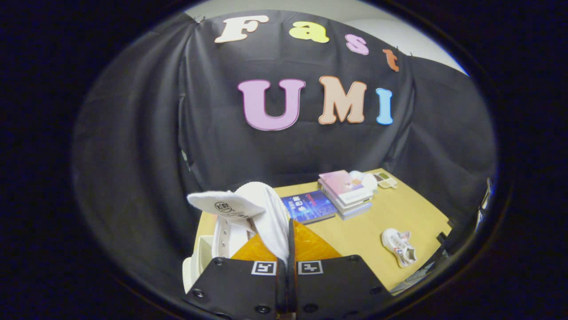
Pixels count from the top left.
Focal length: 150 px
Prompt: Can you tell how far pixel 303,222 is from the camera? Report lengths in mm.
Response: 497 mm.

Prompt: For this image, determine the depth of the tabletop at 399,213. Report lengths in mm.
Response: 512 mm.

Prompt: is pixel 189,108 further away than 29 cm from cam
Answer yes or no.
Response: Yes.

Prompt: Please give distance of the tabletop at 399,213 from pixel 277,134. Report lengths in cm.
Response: 78.5 cm.

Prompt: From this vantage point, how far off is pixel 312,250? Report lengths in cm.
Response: 8.6 cm.

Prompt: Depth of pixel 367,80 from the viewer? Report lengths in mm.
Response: 683 mm.

